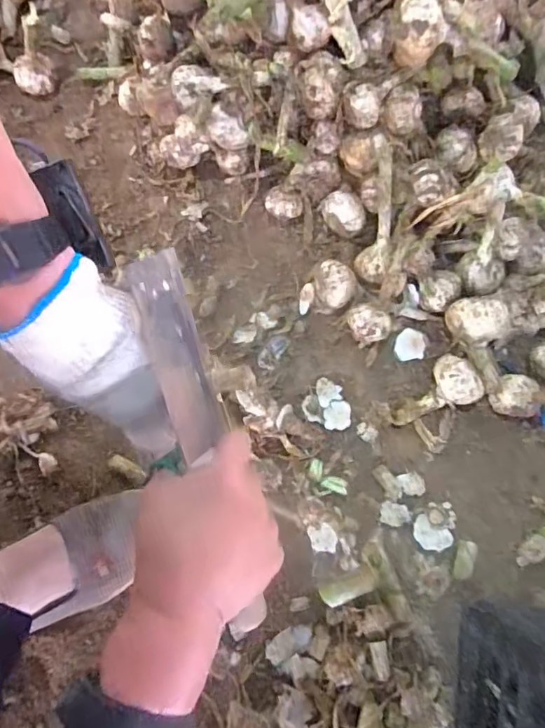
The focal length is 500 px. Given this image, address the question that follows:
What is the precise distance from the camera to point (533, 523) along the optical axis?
516 mm

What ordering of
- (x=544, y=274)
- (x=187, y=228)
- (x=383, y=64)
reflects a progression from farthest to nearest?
(x=187, y=228)
(x=544, y=274)
(x=383, y=64)

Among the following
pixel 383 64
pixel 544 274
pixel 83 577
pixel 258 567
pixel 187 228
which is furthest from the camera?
pixel 187 228

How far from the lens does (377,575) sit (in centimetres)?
47.4

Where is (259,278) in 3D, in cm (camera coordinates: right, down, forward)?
(-1.5, -10.1, 59.0)

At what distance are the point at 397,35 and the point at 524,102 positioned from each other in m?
0.17

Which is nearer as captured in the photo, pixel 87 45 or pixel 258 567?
pixel 258 567

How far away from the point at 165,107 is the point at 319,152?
0.627ft

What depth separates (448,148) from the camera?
52.3 centimetres

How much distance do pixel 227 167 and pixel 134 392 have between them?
0.38 metres

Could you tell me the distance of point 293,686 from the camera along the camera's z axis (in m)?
0.46

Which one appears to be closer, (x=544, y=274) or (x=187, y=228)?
(x=544, y=274)

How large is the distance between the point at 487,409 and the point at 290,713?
1.170 feet

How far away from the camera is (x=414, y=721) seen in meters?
0.45

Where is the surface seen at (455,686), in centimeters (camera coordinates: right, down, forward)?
(16.7, 29.4, 45.6)

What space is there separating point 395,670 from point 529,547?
0.595 ft

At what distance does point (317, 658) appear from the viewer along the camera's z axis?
1.528 ft

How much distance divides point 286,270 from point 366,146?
15.7 centimetres

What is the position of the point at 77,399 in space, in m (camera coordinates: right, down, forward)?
(-0.120, 0.022, 0.307)

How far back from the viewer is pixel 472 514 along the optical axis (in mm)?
522

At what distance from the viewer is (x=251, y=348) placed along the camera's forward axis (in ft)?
1.81

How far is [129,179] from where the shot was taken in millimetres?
631

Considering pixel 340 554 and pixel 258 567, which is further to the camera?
pixel 340 554
